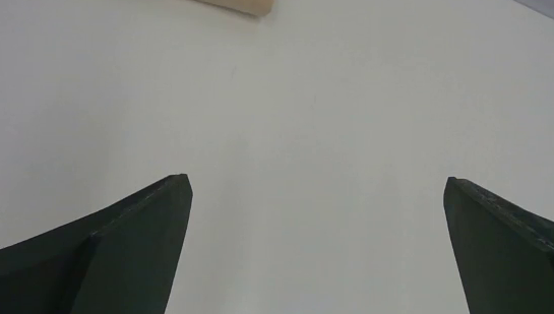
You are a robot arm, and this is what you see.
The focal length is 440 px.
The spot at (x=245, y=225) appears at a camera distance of 38 centimeters.
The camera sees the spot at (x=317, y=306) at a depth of 38 centimeters.
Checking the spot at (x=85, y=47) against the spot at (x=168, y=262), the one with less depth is the spot at (x=168, y=262).
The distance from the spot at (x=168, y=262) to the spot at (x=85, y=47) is 32 centimeters.
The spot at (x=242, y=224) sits 38 centimeters from the camera.
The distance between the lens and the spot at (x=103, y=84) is 39 centimeters.
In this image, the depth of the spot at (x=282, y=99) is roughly 44 centimeters.
